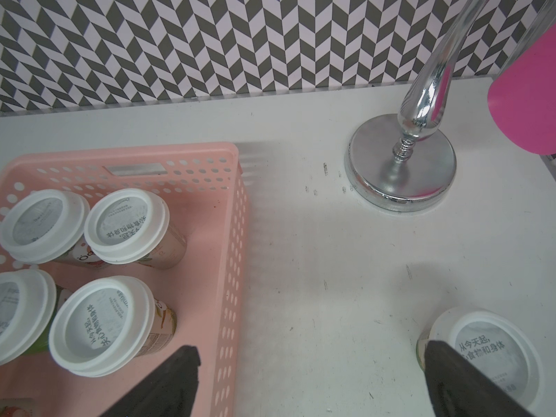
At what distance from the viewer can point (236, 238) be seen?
0.820ft

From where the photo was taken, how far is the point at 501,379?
15.2 cm

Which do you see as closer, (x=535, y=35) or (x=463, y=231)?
(x=463, y=231)

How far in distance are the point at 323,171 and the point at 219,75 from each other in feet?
0.803

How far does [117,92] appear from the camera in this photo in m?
0.447

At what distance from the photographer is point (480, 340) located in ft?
0.535

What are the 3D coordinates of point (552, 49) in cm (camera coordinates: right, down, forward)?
(20.3, -11.0, 16.0)

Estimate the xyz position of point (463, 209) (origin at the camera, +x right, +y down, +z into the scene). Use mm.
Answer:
(245, 1, 289)

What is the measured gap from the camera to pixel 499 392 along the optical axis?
0.059m

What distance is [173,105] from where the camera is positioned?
0.420m

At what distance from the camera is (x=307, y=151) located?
0.357 meters

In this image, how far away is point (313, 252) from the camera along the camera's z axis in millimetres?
281

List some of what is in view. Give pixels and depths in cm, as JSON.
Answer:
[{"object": "yogurt cup", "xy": [487, 357], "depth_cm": 15.9}, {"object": "basket", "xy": [231, 223], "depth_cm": 22.6}]

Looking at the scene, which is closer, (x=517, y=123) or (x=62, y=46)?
(x=517, y=123)

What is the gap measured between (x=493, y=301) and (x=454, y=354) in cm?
24.2

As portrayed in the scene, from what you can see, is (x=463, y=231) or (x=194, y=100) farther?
(x=194, y=100)

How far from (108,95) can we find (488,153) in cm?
63.8

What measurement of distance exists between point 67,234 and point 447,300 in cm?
39.9
